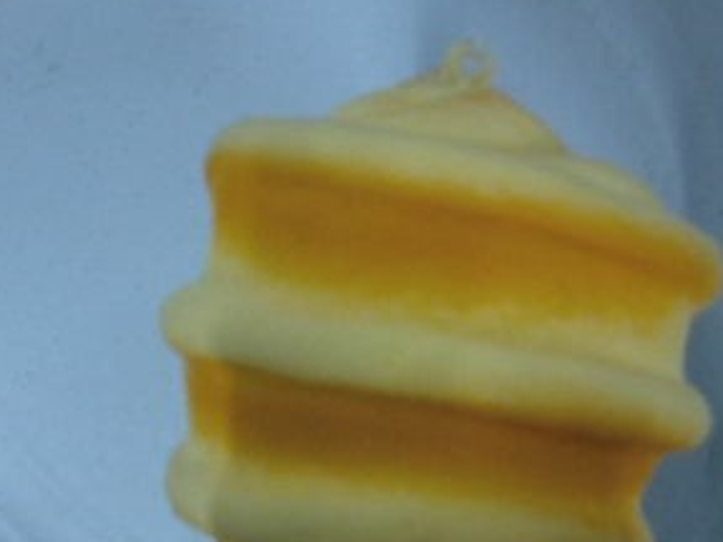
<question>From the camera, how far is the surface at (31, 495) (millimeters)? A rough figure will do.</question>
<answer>224 mm</answer>
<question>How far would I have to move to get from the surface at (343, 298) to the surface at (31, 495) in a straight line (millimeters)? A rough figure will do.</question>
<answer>118 mm</answer>
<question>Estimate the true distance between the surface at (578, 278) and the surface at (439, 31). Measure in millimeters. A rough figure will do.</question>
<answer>67 mm</answer>
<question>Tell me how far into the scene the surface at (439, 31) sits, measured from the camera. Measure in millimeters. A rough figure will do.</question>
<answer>188 mm</answer>
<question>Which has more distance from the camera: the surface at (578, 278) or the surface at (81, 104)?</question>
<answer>the surface at (81, 104)</answer>
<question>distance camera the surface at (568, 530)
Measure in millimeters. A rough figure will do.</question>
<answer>134 mm</answer>
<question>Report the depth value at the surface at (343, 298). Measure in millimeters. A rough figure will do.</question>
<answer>132 mm</answer>
